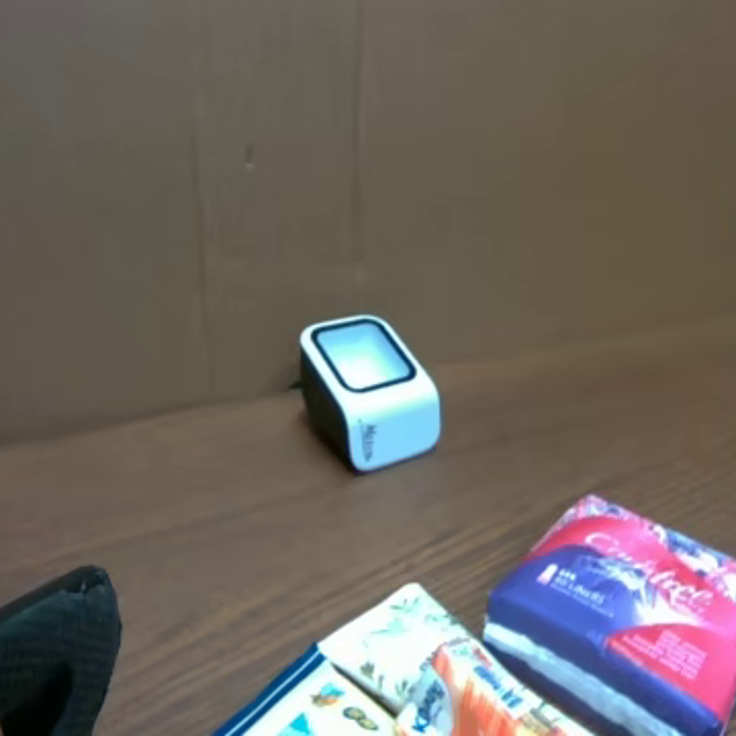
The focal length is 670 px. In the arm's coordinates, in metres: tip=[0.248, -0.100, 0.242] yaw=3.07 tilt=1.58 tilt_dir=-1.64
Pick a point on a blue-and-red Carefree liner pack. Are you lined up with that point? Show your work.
Blue-and-red Carefree liner pack: at (626, 610)
Spot straight below the gripper: below the picture
Error right in the picture ≈ 0.109 m
Error up in the picture ≈ 0.196 m
Picture right, in the arm's axes = (cos(yaw), sin(yaw)) = (cos(3.07), sin(3.07)) = (-0.997, 0.072)
Picture up, in the arm's axes = (-sin(yaw), cos(yaw)) = (-0.072, -0.997)
Move = error right × picture right + error up × picture up = 0.109 × (-0.997, 0.072) + 0.196 × (-0.072, -0.997) = (-0.123, -0.188) m
Goal = tip + move = (0.248, -0.100) + (-0.123, -0.188) = (0.125, -0.288) m
Distance to move = √((-0.123)² + (-0.188)²) = 0.225 m
Lined up (within 0.02 m)? 0.225 ≥ 0.02, so no
